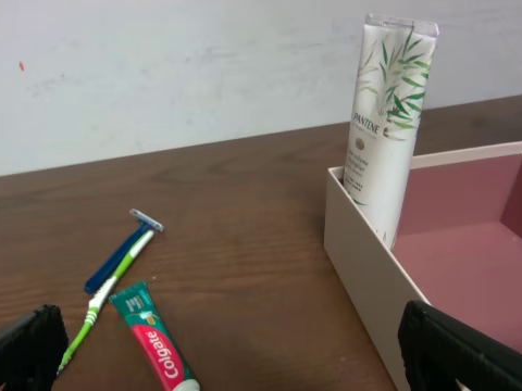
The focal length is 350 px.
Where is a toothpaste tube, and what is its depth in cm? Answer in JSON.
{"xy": [132, 302], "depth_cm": 31.3}
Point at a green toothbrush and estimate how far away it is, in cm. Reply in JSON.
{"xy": [98, 299], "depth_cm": 32.2}
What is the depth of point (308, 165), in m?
0.517
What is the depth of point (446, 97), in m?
0.645
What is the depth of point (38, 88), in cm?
53.6
